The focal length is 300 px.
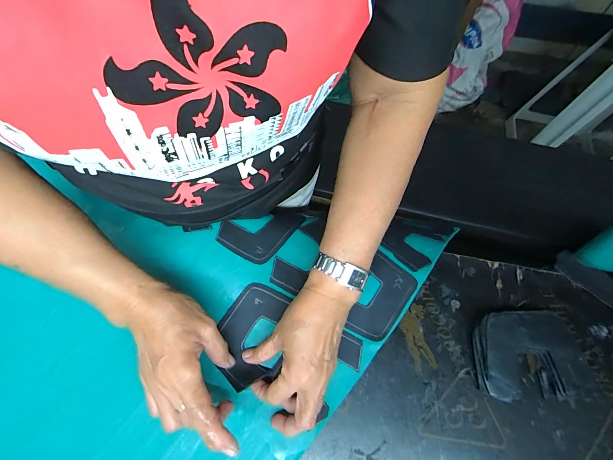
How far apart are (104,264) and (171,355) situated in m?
0.102

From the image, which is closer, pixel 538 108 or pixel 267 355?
pixel 267 355

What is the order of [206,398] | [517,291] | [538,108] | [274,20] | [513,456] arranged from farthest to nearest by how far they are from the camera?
[538,108] > [517,291] > [513,456] > [206,398] > [274,20]

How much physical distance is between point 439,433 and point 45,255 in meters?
0.409

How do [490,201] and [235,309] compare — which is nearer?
[235,309]

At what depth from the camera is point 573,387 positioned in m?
0.306

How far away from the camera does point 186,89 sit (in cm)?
16.5

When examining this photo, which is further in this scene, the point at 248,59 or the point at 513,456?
the point at 513,456

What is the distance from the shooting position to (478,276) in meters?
0.379

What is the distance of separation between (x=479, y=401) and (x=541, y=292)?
15.6 cm

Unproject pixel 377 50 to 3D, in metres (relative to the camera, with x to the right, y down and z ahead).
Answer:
(0.054, -0.136, 0.226)

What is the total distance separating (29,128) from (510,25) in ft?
6.210

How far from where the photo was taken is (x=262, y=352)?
0.316 metres

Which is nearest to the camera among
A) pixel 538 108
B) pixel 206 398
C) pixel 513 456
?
pixel 206 398

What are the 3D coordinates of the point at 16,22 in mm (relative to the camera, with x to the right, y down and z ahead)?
(-110, -79, 113)

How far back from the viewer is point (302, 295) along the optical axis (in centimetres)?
29.9

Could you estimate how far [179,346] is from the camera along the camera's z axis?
0.264 m

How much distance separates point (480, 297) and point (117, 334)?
43.3cm

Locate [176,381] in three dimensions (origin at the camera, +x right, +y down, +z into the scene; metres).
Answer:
(-0.110, 0.128, 0.253)

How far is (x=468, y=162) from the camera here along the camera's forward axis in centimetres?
139.9

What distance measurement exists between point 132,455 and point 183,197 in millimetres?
275

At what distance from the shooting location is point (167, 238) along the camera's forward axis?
14.82 inches

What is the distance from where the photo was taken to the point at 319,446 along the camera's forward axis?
12.12 inches
